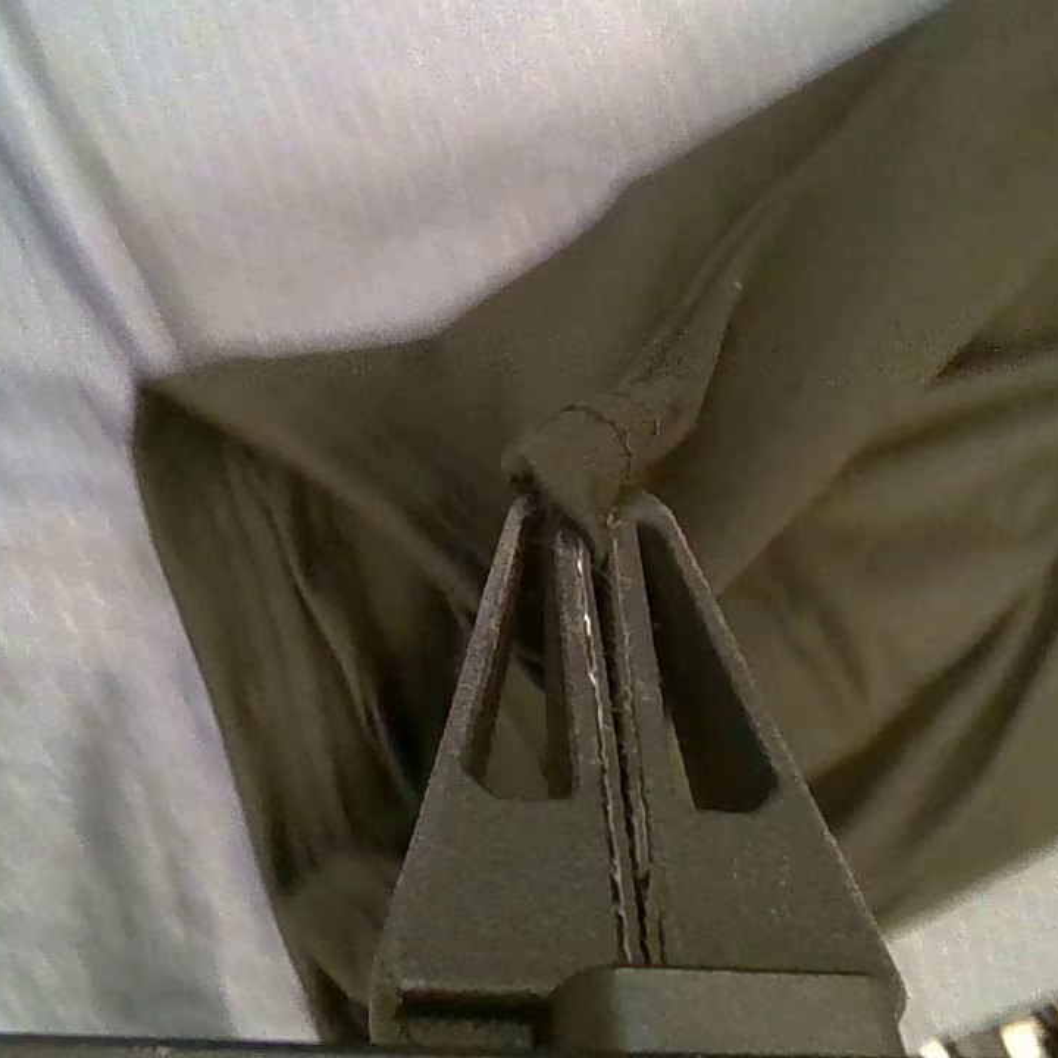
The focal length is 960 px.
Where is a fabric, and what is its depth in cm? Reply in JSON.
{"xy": [1026, 431], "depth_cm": 21.9}
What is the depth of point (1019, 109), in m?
0.22
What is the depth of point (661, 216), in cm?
22.8
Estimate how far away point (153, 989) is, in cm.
18.6
